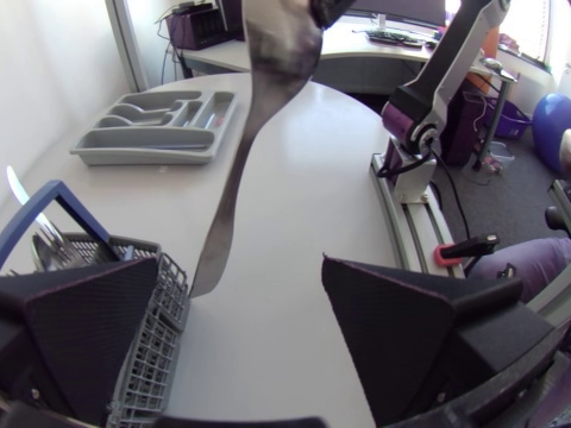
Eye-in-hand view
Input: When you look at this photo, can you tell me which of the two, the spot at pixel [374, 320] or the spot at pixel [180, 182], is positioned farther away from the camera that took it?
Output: spot at pixel [180, 182]
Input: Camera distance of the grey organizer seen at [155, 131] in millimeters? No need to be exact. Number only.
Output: 507
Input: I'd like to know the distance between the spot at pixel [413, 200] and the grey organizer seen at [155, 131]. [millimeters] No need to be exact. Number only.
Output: 511
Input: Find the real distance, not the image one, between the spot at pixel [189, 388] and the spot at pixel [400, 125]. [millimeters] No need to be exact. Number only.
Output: 406
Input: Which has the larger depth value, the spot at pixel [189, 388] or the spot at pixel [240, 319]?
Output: spot at pixel [240, 319]
